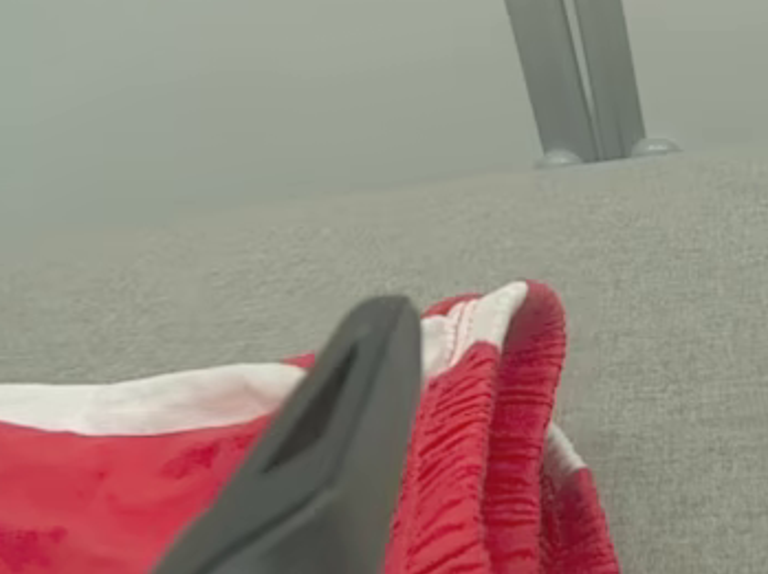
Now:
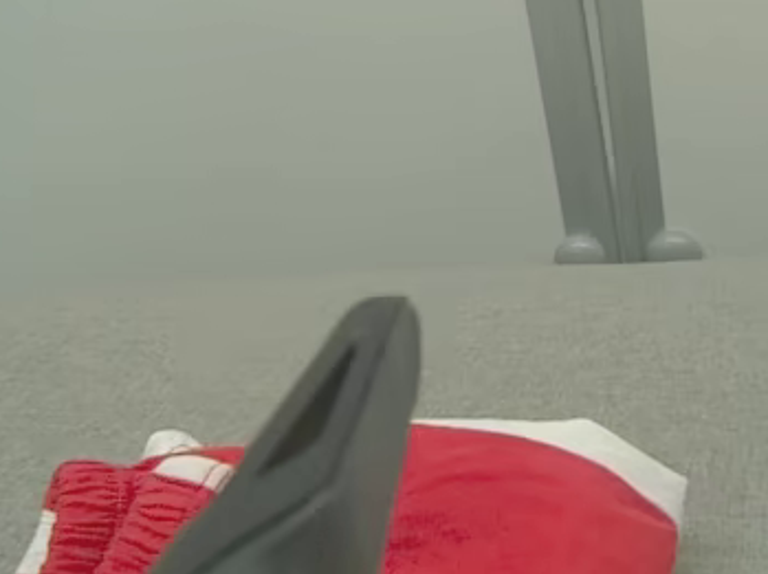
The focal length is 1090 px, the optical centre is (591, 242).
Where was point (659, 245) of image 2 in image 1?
[641, 150]
